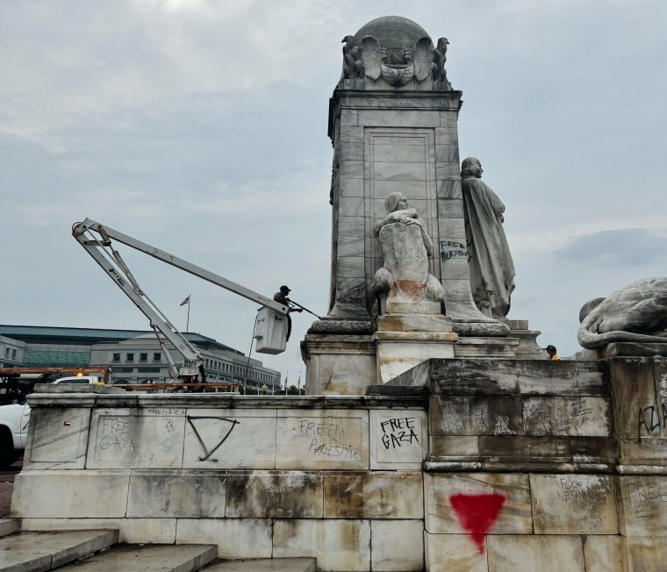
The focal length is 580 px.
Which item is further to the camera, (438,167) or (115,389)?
(438,167)

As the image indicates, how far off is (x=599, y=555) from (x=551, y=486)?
0.80 m

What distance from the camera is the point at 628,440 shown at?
6098 millimetres

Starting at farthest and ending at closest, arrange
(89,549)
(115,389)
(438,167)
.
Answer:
1. (438,167)
2. (115,389)
3. (89,549)

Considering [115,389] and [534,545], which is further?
[115,389]

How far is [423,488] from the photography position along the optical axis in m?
6.34

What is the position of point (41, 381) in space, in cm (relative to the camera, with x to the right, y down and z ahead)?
(-1176, 384, 2331)

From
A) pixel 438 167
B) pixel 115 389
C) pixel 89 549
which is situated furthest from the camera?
pixel 438 167

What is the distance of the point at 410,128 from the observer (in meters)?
12.9

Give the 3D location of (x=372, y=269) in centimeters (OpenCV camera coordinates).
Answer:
(82, -34, 1216)

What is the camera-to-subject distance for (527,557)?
5898 millimetres

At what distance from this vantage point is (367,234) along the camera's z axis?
12281 millimetres

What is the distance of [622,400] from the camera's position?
20.4ft

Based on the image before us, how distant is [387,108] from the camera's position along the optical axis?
42.5 ft

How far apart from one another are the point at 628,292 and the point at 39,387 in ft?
24.8

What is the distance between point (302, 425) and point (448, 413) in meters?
1.66

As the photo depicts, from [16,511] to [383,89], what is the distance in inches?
419

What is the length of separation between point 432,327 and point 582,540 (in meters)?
4.90

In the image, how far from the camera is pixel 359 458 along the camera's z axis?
6.50 metres

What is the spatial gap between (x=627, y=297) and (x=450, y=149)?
6509mm

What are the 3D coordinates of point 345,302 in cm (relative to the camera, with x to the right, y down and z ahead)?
(24, 33, 1192)

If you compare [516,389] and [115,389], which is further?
[115,389]

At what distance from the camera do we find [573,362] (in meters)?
6.36
